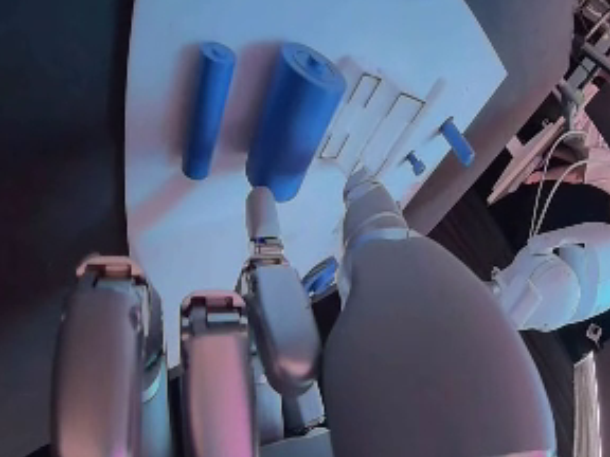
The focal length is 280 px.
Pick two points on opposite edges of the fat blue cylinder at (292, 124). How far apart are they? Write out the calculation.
Physical size: about 3.3 cm
Endpoints: (258, 108), (323, 139)
Apparent size = sqrt((323 - 258)^2 + (139 - 108)^2) = 72 px
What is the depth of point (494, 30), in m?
0.20
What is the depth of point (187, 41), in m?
0.09
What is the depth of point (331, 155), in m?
0.18
